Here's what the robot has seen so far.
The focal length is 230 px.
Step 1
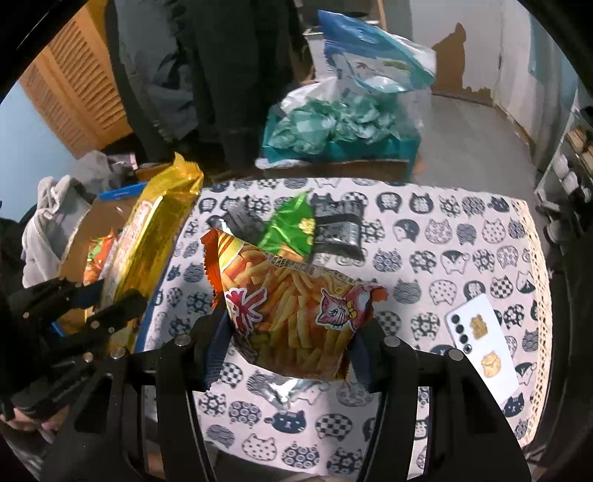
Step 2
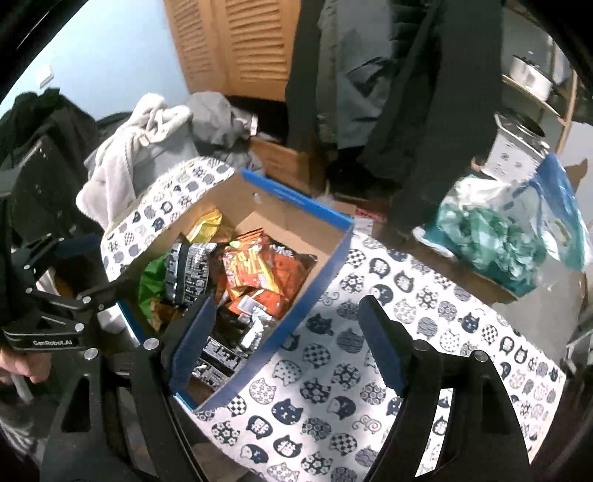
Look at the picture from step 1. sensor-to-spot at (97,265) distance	310 mm
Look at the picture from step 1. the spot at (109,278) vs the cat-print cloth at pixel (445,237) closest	the spot at (109,278)
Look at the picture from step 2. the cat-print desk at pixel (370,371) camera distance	271 mm
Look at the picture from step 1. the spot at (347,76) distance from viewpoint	394 mm
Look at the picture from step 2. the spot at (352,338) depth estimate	294 mm
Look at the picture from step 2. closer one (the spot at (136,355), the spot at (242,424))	the spot at (136,355)
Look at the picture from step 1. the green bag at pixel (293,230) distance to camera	266 mm
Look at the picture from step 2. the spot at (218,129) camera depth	750 mm
